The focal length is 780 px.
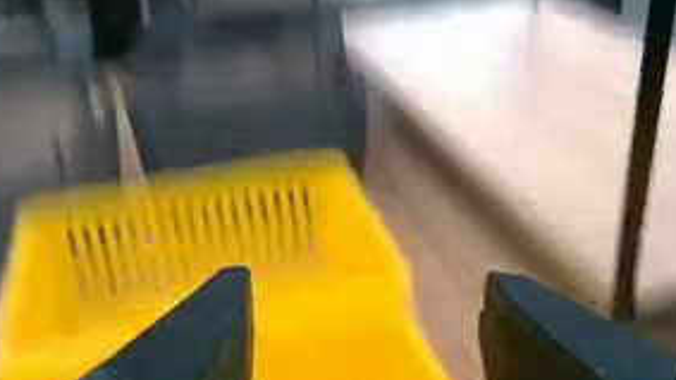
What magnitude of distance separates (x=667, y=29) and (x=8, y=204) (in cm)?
36.4

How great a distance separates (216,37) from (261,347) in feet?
1.389

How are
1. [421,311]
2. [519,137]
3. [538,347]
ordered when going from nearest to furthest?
[538,347] → [421,311] → [519,137]

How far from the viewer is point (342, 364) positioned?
283mm

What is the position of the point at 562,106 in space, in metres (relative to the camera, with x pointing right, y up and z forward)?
(0.130, 0.049, 0.454)

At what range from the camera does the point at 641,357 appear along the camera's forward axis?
3.08 inches

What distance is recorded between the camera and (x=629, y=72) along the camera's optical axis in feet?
1.624

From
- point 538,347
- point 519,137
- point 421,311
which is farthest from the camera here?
point 519,137

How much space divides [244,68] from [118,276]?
0.950 ft

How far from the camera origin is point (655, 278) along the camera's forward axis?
0.305 m

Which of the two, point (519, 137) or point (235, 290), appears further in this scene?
point (519, 137)

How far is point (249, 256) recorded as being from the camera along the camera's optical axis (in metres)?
0.387

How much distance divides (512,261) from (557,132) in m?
0.078

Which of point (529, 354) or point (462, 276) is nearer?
point (529, 354)

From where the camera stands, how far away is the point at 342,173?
366 mm

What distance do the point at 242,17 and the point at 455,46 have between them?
0.205m

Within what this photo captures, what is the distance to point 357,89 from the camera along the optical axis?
0.429 m

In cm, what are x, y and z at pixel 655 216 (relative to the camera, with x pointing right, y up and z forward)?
(13.9, -1.1, 34.5)

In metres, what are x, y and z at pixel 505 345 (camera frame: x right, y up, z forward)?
(0.020, -0.019, 0.096)

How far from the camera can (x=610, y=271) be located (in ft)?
1.012

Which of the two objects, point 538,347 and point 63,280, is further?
point 63,280

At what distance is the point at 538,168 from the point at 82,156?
11.90 inches

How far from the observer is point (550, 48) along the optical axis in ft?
1.770
